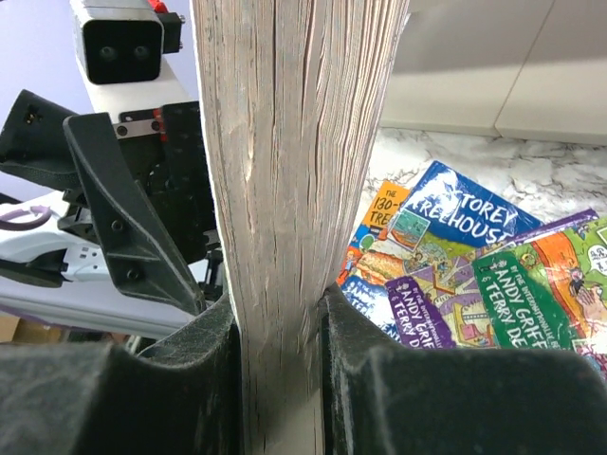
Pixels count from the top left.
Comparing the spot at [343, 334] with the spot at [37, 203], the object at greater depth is the spot at [37, 203].
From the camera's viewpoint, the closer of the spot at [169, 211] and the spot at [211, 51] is the spot at [211, 51].
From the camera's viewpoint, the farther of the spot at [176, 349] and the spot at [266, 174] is the spot at [266, 174].
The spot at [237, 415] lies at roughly 8.9 centimetres from the camera.
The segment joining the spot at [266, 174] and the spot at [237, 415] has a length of 6.1 centimetres.
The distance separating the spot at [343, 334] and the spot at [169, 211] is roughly 17.7 centimetres.
